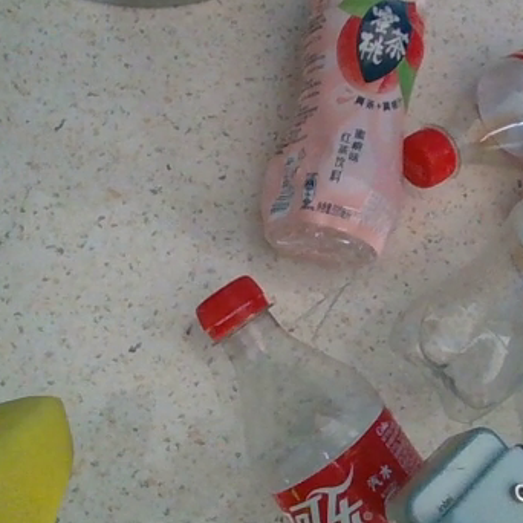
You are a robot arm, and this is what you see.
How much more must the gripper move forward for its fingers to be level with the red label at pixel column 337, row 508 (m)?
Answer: 0.087
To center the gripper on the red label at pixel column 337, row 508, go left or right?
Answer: right
